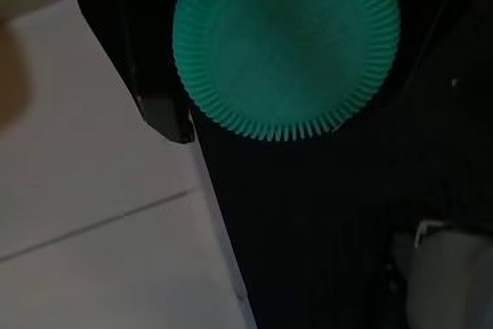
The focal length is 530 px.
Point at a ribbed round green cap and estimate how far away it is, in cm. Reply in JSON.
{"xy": [287, 15], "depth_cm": 6.6}
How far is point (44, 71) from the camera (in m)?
0.608
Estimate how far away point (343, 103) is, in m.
0.074
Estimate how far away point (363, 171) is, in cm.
49.2
